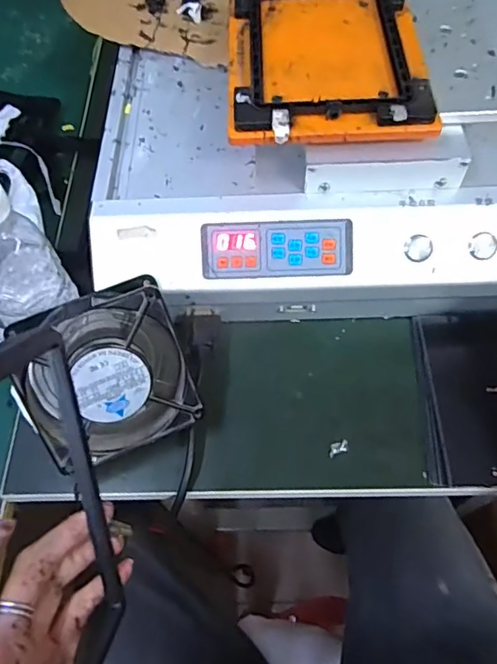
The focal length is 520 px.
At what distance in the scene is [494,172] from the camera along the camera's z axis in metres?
0.411

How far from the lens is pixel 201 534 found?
42.99 inches

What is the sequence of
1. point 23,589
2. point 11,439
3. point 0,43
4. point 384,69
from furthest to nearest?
point 0,43, point 11,439, point 384,69, point 23,589

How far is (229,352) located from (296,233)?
0.130 meters

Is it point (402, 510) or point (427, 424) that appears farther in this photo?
point (402, 510)

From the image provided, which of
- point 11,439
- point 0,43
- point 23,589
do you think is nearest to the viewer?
point 23,589

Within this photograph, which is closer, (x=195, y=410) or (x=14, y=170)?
(x=195, y=410)

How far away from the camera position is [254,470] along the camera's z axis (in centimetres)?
43.3

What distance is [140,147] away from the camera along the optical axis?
1.434 feet

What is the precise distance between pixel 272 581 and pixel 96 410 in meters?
0.831

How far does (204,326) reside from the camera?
0.455 metres

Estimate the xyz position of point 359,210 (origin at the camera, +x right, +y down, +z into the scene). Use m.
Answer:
(0.086, -0.094, 0.397)

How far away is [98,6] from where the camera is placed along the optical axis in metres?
0.499

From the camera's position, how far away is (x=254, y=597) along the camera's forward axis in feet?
3.500

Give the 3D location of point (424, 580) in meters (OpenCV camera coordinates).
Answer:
(0.174, 0.244, 0.533)

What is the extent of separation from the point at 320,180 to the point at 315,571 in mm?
859

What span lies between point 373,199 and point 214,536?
88.5 centimetres

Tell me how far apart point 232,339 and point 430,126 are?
23.8 cm

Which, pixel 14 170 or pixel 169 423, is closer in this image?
pixel 169 423

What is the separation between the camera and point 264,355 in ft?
1.553

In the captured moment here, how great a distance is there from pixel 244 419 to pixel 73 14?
0.414 metres

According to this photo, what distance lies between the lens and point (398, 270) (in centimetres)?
40.7

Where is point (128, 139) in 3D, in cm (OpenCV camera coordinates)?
(-10.4, -16.7, 44.2)
